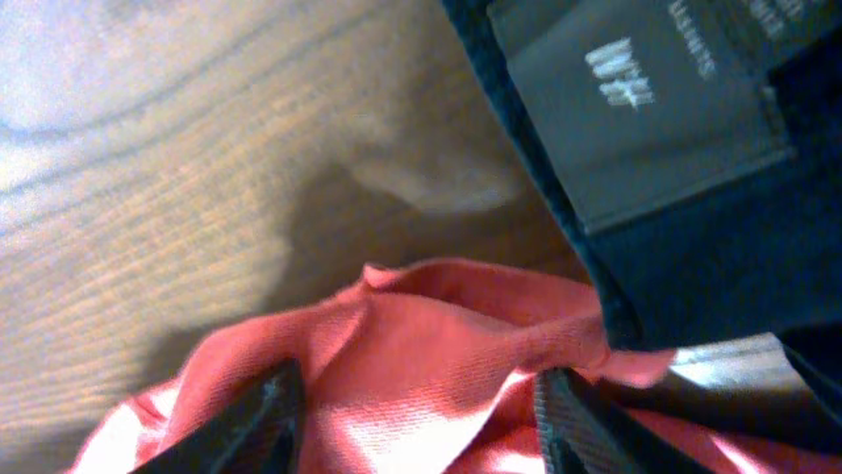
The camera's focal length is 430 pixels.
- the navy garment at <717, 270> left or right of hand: Right
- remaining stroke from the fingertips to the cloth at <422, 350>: 1 centimetre
